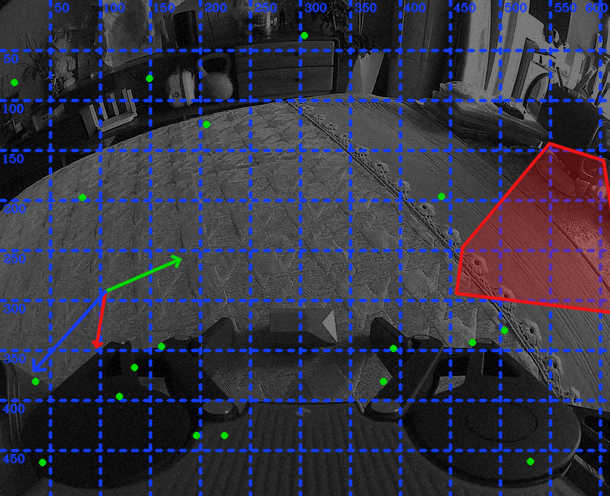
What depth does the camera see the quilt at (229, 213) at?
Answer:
23.0 centimetres, roughly.
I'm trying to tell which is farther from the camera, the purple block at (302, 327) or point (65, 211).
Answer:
Farther: point (65, 211)
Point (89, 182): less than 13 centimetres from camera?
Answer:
Nope.
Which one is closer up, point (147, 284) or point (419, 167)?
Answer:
Point (147, 284) is in front.
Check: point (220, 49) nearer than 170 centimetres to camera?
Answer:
Yep.
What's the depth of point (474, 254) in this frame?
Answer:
Approximately 20.1 centimetres.
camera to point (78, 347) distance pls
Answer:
14.6 centimetres from the camera.
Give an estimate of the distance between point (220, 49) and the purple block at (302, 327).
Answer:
Close to 146.1 centimetres.
